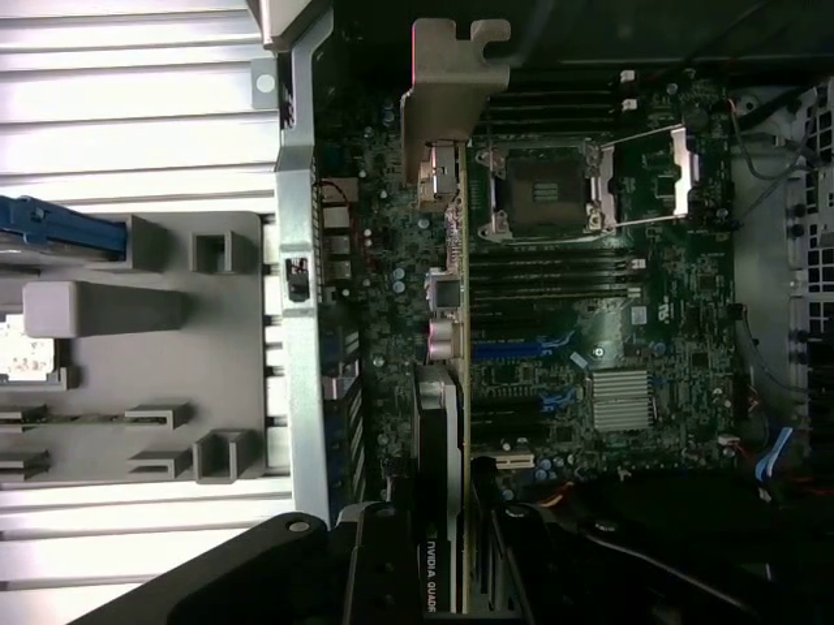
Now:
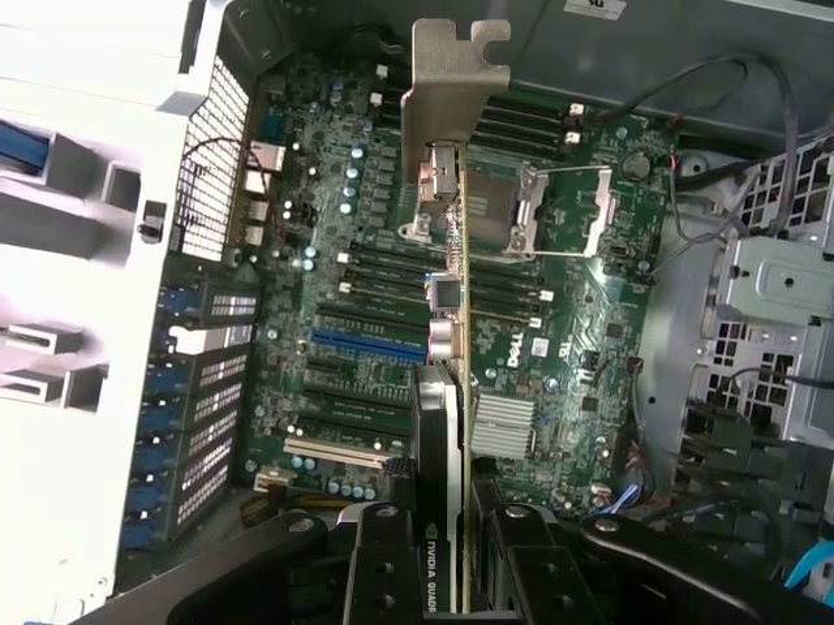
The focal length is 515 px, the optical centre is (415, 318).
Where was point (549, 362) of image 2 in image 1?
[650, 328]
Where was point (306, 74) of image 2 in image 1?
[354, 102]
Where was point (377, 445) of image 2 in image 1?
[506, 447]
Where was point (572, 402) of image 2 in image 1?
[682, 362]
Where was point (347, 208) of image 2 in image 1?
[425, 223]
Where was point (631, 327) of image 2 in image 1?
[722, 275]
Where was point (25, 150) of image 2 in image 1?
[106, 237]
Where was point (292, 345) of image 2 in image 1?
[400, 368]
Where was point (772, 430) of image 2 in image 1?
out of view
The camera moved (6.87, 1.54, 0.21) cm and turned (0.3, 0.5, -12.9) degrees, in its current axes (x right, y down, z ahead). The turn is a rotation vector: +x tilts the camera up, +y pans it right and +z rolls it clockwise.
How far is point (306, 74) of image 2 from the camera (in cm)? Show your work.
Match in image 1: (354, 102)
Lens distortion: small
Without the rotation = (354, 102) rotated by (-0.3, -0.5, 12.9) degrees = (399, 96)
Parallax in x = 399 − 306 = 93 px
Pixels from centre = 399 − 415 = -16 px
Depth = (focal length × move right − pixels from centre × move ahead) ÷ parallax = (515 × 6.87 − (-16) × 0.21) ÷ 93 = (3538.05 − (-3.36)) ÷ 93 = 3541.41 ÷ 93 = 38.1 cm
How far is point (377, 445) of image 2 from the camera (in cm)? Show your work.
Match in image 1: (506, 447)
Lens distortion: small
Without the rotation = (506, 447) rotated by (-0.3, -0.5, 12.9) degrees = (470, 466)
Parallax in x = 470 − 377 = 93 px
Pixels from centre = 470 − 415 = 55 px
Depth = (focal length × move right − pixels from centre × move ahead) ÷ parallax = (515 × 6.87 − 55 × 0.21) ÷ 93 = (3538.05 − 11.55) ÷ 93 = 3526.5 ÷ 93 = 37.9 cm
